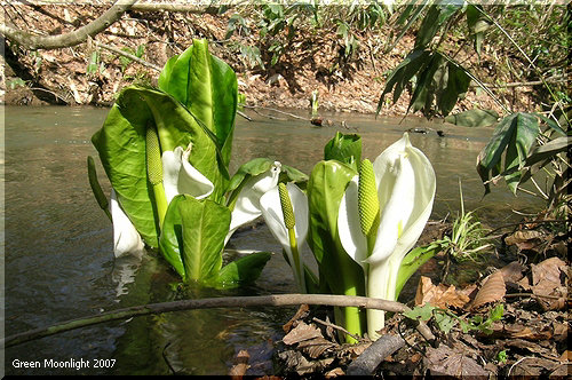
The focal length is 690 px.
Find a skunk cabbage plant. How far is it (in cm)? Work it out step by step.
Position in the image: (175, 168)
Opposite edges: (168, 61), (184, 278)
Size in the image = sqrt((184 - 168)^2 + (278 - 61)^2) = 218 px
Physical size ≈ 28.5 cm
Distance = focal length * physical size / size in the image = 690 * 28.5 / 218 = 90.2 cm
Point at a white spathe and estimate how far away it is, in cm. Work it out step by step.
Position in the image: (395, 220)
Opposite edges: (370, 337), (406, 133)
Size in the image = sqrt((406 - 370)^2 + (337 - 133)^2) = 207 px
Physical size ≈ 21.4 cm
Distance = focal length * physical size / size in the image = 690 * 21.4 / 207 = 71.3 cm
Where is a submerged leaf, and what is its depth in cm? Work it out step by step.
Position in the image: (203, 237)
Opposite edges: (201, 280), (205, 199)
Size in the image = sqrt((205 - 201)^2 + (280 - 199)^2) = 81 px
Physical size ≈ 10.2 cm
Distance = focal length * physical size / size in the image = 690 * 10.2 / 81 = 86.9 cm
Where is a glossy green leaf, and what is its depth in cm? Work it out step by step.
Position in the image: (330, 238)
Opposite edges: (320, 163), (350, 341)
Size in the image = sqrt((350 - 320)^2 + (341 - 163)^2) = 181 px
Physical size ≈ 19.5 cm
Distance = focal length * physical size / size in the image = 690 * 19.5 / 181 = 74.3 cm
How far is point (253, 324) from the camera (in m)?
0.830
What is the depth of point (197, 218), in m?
0.847
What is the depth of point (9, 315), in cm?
79.7
